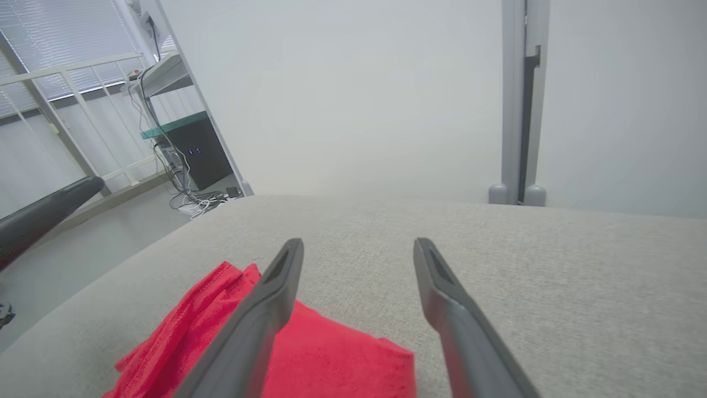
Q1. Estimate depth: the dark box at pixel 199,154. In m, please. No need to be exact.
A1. It's roughly 2.1 m from the lens.

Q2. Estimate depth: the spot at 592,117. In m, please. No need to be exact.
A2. It's roughly 0.5 m from the lens.

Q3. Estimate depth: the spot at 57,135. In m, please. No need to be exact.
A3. It's roughly 2.0 m from the lens.

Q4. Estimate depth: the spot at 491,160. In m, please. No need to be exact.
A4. It's roughly 0.6 m from the lens.

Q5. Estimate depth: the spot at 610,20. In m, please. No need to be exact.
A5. It's roughly 0.4 m from the lens.

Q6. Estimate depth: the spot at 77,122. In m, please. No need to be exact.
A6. It's roughly 2.2 m from the lens.

